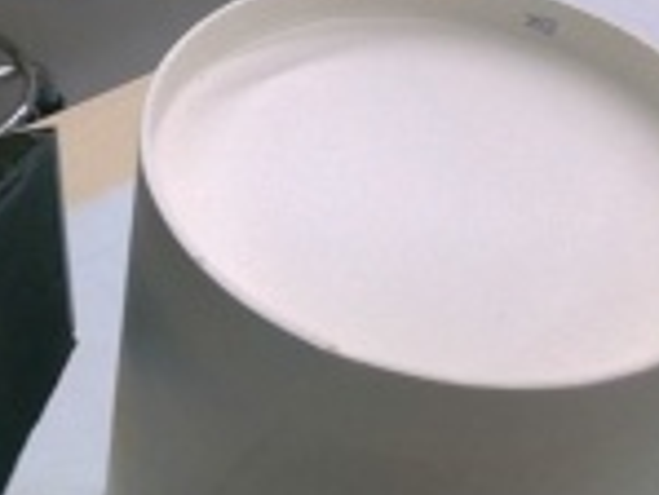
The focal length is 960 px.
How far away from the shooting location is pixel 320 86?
9.7 centimetres

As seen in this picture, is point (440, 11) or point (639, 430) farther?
point (440, 11)

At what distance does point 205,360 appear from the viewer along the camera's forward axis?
0.265 ft

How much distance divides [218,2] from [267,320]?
1.617 meters

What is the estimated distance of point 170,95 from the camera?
91 millimetres

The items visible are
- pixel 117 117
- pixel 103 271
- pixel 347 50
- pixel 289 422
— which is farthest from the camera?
pixel 117 117

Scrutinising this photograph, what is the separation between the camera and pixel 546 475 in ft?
0.255

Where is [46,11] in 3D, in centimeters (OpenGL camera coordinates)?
(-47.0, 39.3, -155.5)

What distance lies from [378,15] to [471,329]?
1.67 inches

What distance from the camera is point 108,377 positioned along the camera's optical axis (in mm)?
298

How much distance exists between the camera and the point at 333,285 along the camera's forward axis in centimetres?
8.0

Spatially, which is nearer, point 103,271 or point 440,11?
point 440,11

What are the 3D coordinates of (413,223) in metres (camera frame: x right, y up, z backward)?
(0.007, 0.002, -0.086)

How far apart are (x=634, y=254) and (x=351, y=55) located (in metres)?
0.036

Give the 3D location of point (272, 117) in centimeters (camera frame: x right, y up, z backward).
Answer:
(-0.6, 1.3, -9.3)

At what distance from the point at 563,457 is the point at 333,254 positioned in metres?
0.025

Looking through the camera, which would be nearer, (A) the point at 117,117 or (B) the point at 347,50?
(B) the point at 347,50

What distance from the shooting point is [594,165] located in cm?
9.3

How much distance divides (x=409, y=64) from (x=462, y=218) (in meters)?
0.022

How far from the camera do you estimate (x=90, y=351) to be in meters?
0.304

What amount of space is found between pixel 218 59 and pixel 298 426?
0.130 feet

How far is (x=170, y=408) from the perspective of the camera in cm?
8.8

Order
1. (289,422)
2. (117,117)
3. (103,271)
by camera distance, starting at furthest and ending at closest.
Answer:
(117,117), (103,271), (289,422)
